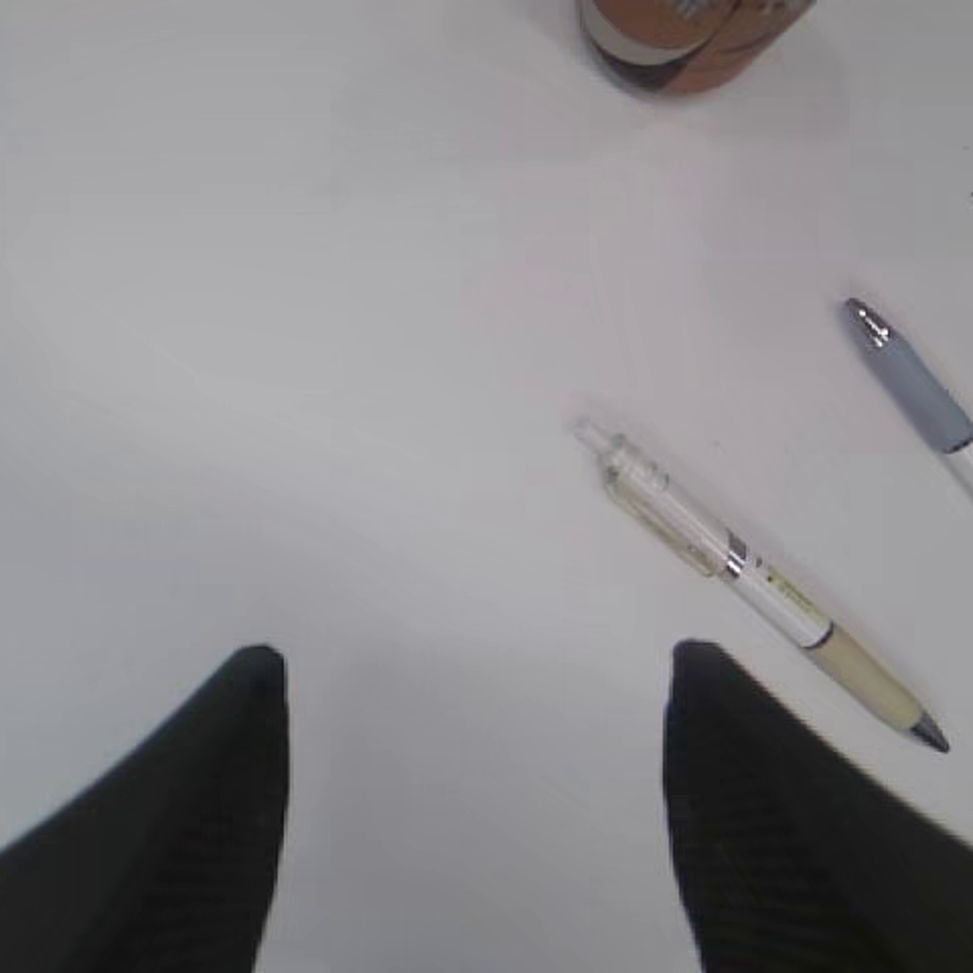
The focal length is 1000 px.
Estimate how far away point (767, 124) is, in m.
0.31
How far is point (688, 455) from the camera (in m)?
0.30
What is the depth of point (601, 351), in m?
0.30
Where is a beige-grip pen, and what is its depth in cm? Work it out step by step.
Location: (637, 481)
Opposite edges: (576, 429), (938, 749)
Apparent span = √((938 − 576)² + (749 − 429)²) = 483 px
Actual span ≈ 14.7 cm
Depth = focal length × actual span / apparent span = 1000 × 14.7 / 483 = 30.4 cm
